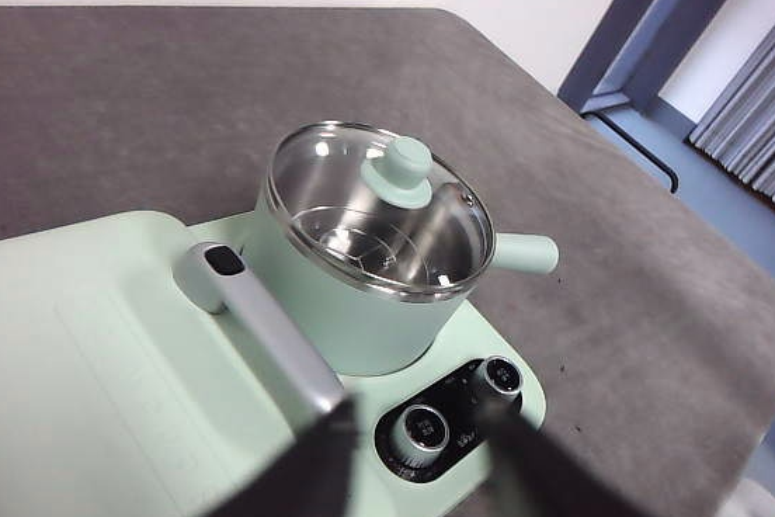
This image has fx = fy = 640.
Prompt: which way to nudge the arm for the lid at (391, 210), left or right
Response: For the lid at (391, 210), it's left.

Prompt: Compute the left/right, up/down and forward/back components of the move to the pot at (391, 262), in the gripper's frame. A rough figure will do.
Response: It's 2 centimetres to the left, 8 centimetres down and 29 centimetres forward in the gripper's frame.

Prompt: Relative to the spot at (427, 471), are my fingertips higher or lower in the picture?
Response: In the picture, the fingertips appear higher than the spot at (427, 471).

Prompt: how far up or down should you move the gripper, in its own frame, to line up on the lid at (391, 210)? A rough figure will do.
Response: Move the gripper 5 centimetres down.

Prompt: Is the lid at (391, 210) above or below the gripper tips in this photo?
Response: The lid at (391, 210) appears above the gripper tips in the photo.

